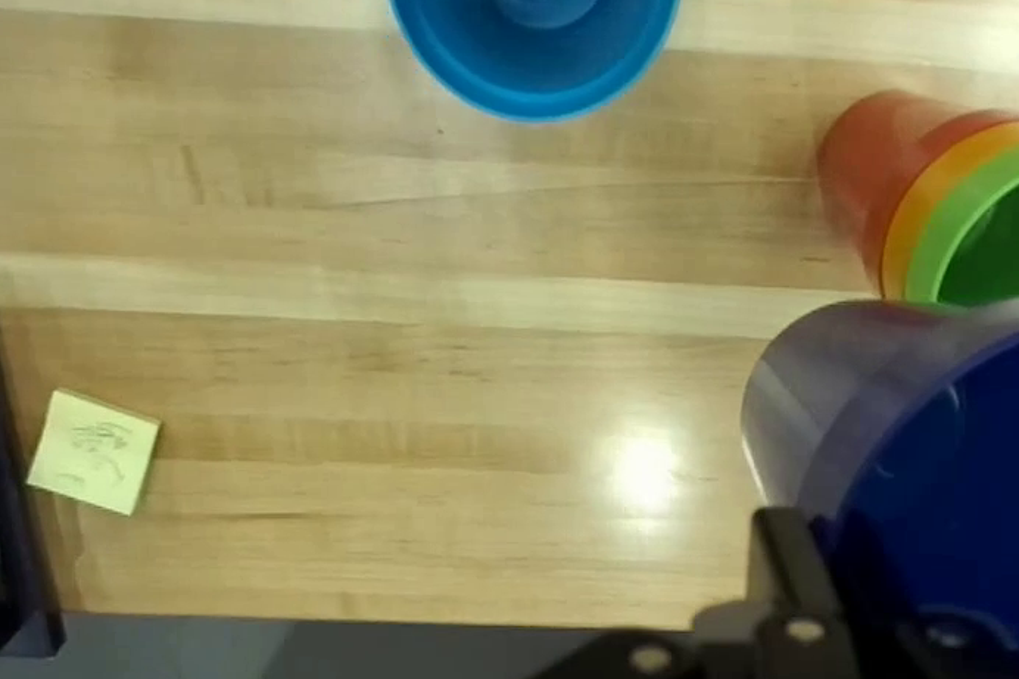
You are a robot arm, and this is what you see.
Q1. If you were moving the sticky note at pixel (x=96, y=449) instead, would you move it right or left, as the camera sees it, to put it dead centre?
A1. Right

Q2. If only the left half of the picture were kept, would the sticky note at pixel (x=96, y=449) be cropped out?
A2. No

